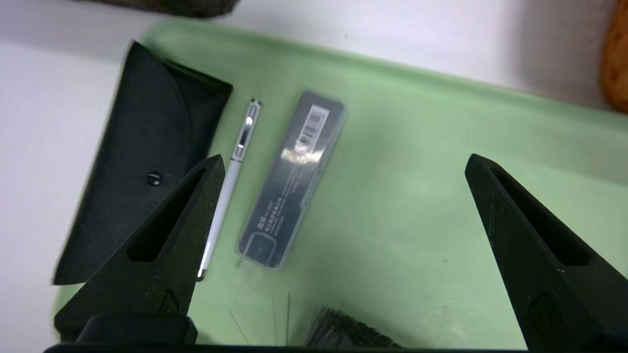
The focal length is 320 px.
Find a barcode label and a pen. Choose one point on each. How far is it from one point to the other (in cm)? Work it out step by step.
Barcode label: pixel (317, 115), depth ≈ 22.5 cm
Pen: pixel (256, 104), depth ≈ 24.6 cm
Difference in the image plane ≈ 4.9 cm
Depth difference = 24.6 - 22.5 = 2.1 cm
Total distance = sqrt(difference in the image plane^2 + depth difference^2) = sqrt(4.9^2 + 2.1^2) = 5.3 cm
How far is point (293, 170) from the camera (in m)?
0.22
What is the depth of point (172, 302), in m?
0.08
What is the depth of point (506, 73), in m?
0.23
